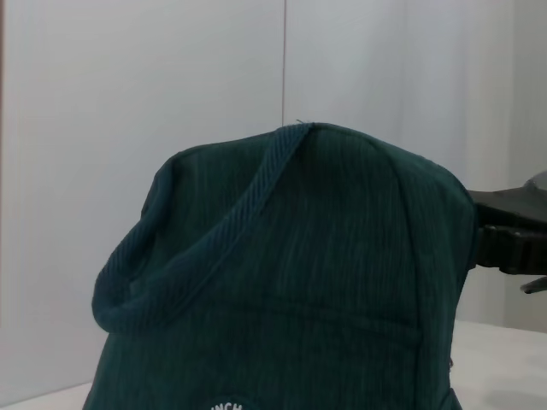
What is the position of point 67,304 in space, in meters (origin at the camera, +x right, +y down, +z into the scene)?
(-0.182, 0.089, 0.478)

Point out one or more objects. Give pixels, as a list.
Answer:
- bag [325,282]

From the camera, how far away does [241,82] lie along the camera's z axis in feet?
2.096

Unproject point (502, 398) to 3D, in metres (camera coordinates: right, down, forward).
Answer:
(0.238, 0.195, 0.534)

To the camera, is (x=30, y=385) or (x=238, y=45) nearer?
(x=30, y=385)

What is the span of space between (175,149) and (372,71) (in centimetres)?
45.4

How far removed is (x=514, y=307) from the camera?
1480 mm

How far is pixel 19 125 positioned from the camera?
435 millimetres

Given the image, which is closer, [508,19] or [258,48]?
[258,48]

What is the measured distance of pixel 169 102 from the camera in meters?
0.555

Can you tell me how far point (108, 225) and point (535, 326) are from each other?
1330 millimetres

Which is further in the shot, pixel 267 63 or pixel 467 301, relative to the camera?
pixel 467 301

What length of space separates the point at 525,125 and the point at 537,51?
0.660 feet

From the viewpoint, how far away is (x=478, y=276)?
1339 millimetres

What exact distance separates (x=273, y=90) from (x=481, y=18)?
0.835m

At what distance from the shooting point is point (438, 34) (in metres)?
1.083

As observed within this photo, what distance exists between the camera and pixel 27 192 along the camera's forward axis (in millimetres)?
444

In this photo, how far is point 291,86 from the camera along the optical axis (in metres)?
0.716
